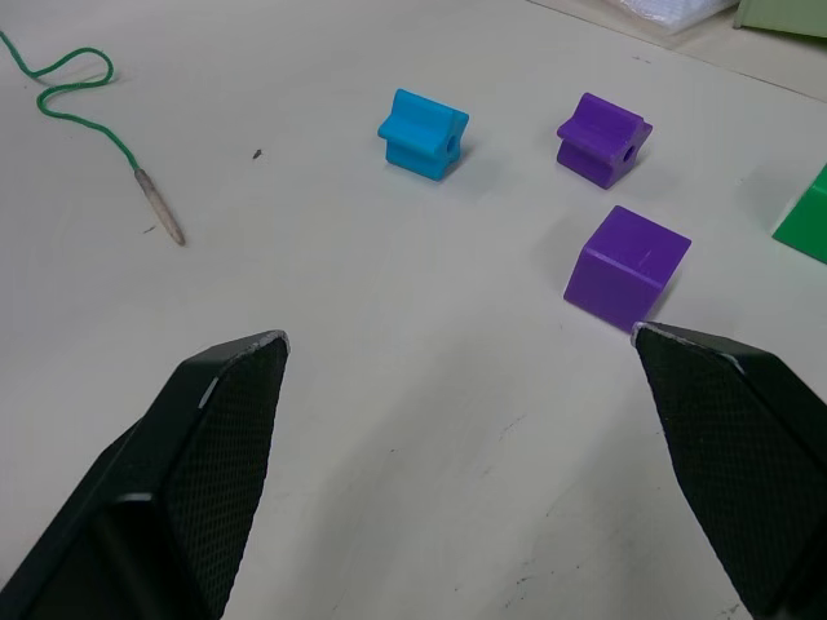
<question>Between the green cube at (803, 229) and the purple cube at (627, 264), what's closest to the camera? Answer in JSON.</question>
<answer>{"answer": "purple cube"}</answer>
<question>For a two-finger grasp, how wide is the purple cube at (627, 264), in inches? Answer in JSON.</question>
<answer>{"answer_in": 1.1}</answer>
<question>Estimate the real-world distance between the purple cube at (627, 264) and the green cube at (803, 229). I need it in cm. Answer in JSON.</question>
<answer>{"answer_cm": 9.8}</answer>
